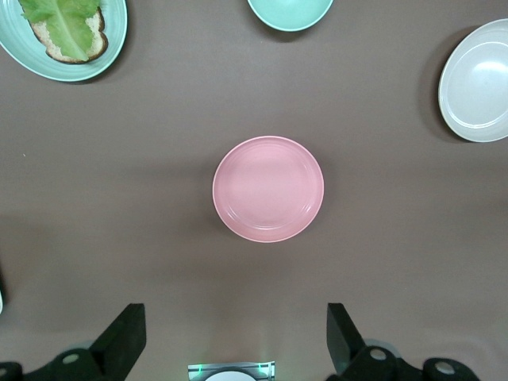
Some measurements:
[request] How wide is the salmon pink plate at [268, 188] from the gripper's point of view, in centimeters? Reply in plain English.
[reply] Roughly 19.8cm.
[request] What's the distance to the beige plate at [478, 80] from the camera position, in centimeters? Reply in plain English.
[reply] Depth: 52.7cm.
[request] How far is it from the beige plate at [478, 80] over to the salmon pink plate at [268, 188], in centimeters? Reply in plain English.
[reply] About 40.8cm apart.
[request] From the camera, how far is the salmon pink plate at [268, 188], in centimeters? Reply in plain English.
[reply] It's about 56.8cm away.
